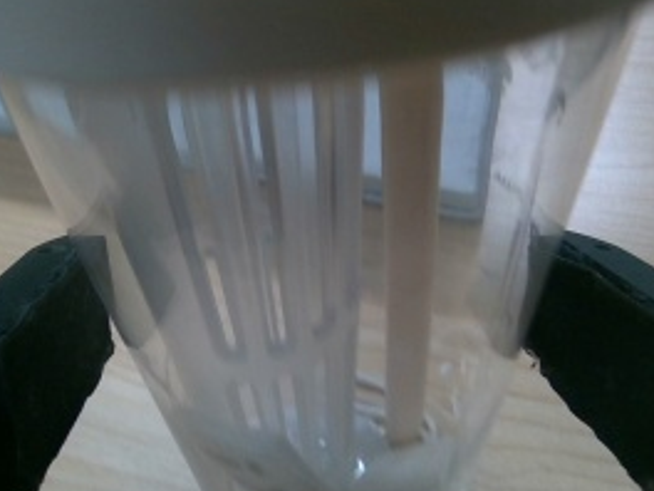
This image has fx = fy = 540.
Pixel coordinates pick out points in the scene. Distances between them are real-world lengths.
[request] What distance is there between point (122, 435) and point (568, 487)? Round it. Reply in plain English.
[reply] 13 cm
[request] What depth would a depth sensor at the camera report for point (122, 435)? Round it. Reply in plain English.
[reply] It's about 17 cm away.
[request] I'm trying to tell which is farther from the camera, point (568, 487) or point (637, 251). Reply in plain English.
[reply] It would be point (637, 251).
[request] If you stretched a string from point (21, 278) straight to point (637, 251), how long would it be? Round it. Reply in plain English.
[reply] Roughly 22 cm in a straight line.
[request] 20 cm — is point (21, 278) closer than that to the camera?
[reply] Yep
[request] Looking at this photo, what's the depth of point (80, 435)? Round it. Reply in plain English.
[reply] It's about 17 cm away.
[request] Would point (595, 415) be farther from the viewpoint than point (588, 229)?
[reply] Nope
